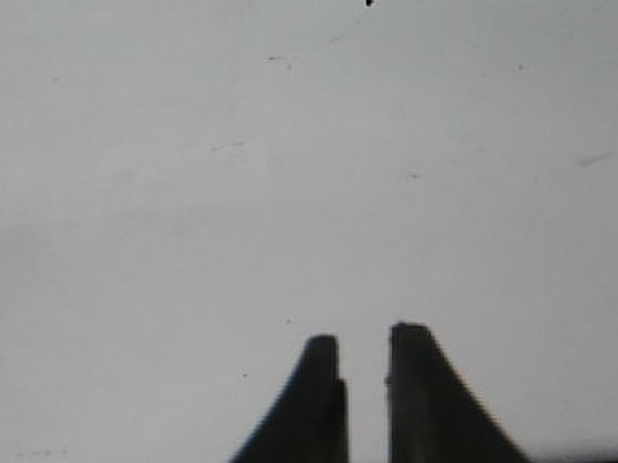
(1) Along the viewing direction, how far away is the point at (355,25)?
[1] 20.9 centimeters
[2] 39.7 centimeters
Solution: 2
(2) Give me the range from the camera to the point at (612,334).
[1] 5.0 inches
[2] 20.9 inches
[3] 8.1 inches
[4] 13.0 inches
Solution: 4
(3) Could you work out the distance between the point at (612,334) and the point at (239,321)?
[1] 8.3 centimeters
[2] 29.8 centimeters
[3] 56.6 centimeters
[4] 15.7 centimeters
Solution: 4
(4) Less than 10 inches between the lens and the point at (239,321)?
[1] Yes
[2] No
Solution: 2
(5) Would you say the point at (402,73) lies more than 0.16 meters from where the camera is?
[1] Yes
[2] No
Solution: 1
